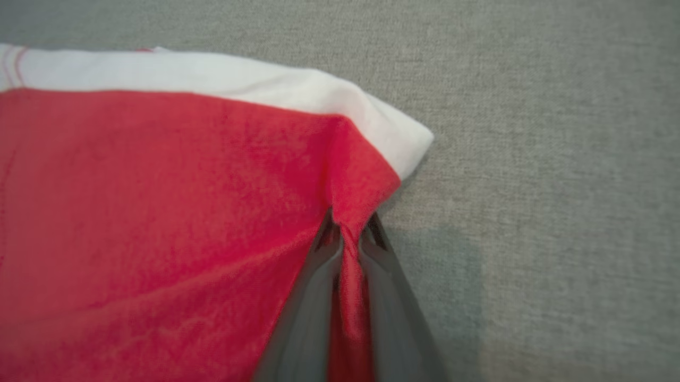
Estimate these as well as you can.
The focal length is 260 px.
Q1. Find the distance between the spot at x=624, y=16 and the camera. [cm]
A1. 10.3 cm

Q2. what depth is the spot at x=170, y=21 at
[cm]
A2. 14.9 cm

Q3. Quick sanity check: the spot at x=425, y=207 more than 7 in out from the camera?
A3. No

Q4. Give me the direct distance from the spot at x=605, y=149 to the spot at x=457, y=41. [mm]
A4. 69 mm

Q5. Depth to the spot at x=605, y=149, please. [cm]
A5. 8.8 cm

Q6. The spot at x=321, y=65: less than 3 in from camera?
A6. No

